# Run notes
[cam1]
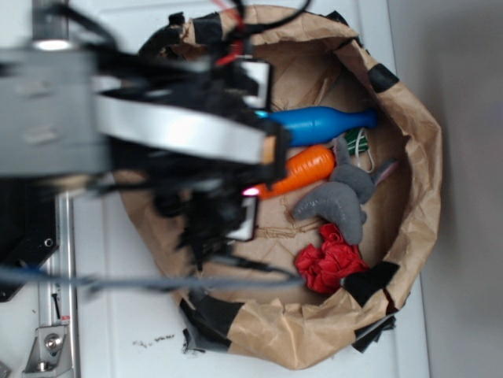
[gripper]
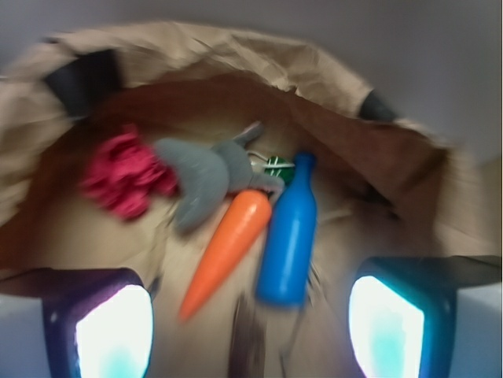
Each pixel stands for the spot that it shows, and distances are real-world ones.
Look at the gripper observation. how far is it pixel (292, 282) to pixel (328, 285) 37 mm
